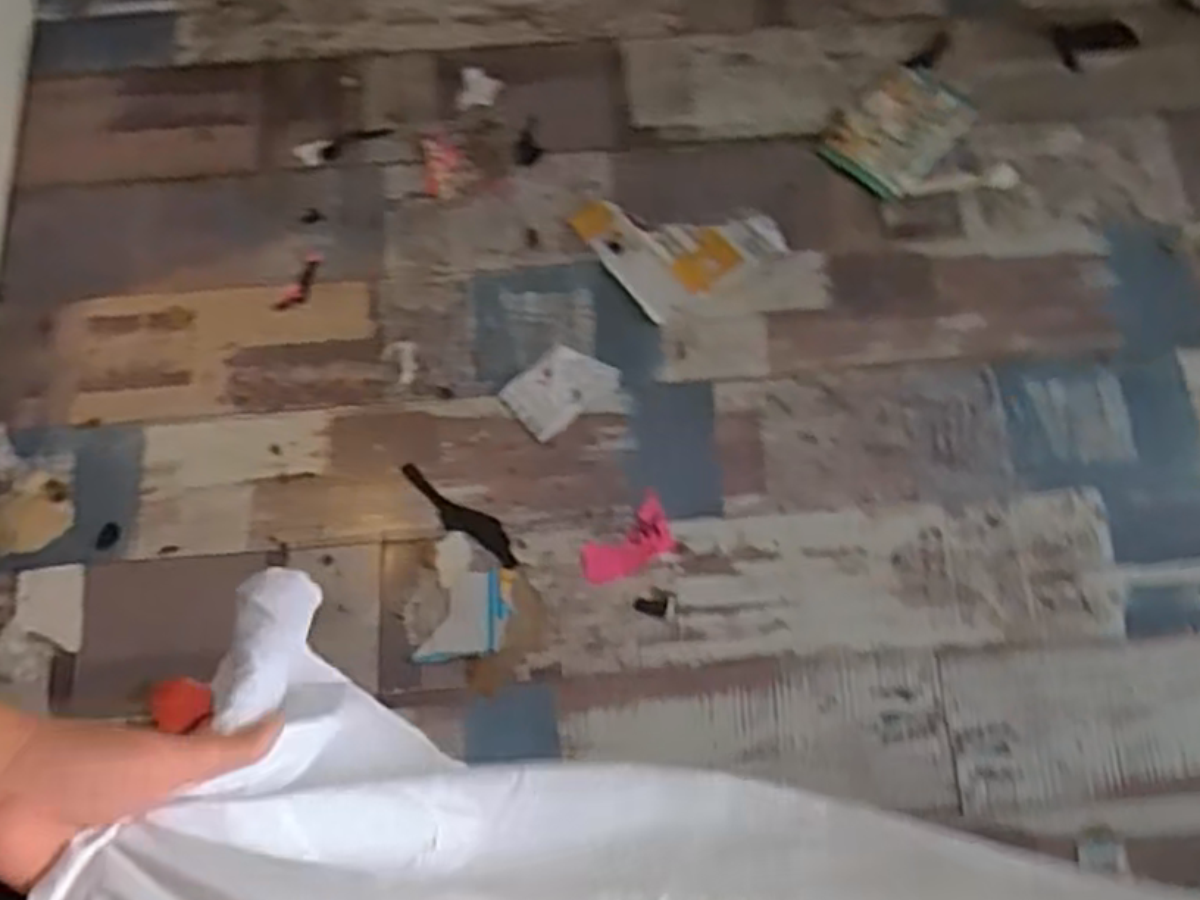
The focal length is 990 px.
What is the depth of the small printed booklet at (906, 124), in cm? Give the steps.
Opposite edges: (939, 79), (853, 180)
True size ≈ 16.6 cm
Apparent size = √((939 − 853)² + (180 − 79)²) = 133 px
Distance = focal length × true size ÷ apparent size = 990 × 16.6 ÷ 133 = 123.6 cm
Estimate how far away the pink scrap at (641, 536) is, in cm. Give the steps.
Opposite edges: (583, 572), (668, 518)
True size ≈ 11.0 cm
Apparent size = √((668 − 583)² + (572 − 518)²) = 101 px
Distance = focal length × true size ÷ apparent size = 990 × 11.0 ÷ 101 = 107.8 cm
